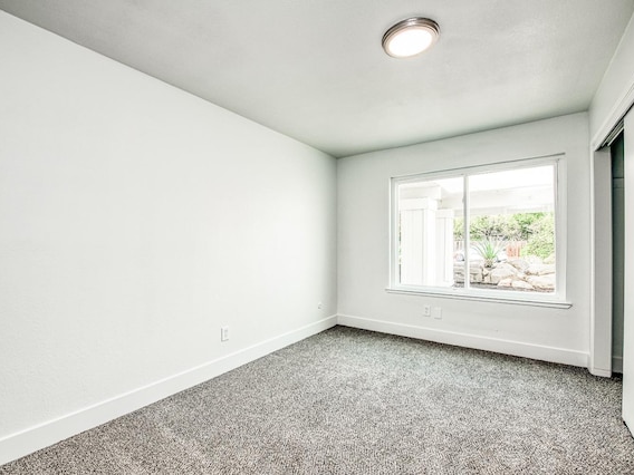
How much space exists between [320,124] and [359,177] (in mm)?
1238

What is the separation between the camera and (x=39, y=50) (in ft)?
6.10

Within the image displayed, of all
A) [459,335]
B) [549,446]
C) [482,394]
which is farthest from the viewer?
[459,335]

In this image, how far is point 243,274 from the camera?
3128 millimetres

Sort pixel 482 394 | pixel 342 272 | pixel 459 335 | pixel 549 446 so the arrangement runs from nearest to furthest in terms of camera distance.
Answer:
1. pixel 549 446
2. pixel 482 394
3. pixel 459 335
4. pixel 342 272

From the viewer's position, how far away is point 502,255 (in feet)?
11.5

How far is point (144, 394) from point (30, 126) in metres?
1.86

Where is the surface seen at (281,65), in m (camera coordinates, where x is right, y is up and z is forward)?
(-0.24, 1.19, 2.22)

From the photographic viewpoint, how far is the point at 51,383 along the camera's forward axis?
188 centimetres

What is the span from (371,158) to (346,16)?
260cm

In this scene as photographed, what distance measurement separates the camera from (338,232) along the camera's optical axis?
4.50 meters

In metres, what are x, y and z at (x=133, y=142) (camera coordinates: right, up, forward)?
(-1.30, 0.68, 2.28)

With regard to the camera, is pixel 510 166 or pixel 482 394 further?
pixel 510 166

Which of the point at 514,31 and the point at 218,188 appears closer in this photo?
the point at 514,31

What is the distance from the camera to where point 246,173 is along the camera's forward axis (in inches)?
124

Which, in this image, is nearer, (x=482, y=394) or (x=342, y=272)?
(x=482, y=394)

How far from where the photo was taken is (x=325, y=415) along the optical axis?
7.05 ft

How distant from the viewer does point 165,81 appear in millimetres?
2471

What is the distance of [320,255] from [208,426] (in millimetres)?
2495

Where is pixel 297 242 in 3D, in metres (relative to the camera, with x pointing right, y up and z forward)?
(-0.23, -0.06, 3.83)

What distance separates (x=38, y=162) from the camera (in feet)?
6.07

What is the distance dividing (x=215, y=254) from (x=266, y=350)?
46.4 inches

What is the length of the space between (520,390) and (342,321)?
2.31 meters
